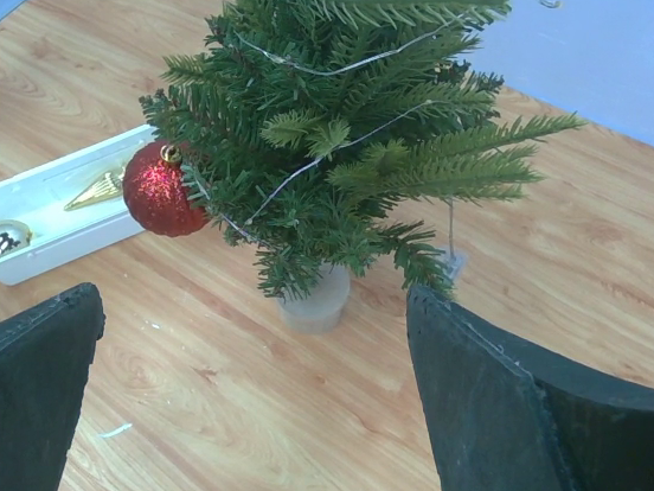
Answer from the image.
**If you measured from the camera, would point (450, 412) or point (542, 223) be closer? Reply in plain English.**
Point (450, 412) is closer to the camera.

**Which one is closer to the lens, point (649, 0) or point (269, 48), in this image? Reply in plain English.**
Point (269, 48) sits closer.

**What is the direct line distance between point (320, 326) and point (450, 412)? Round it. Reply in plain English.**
Close to 39cm.

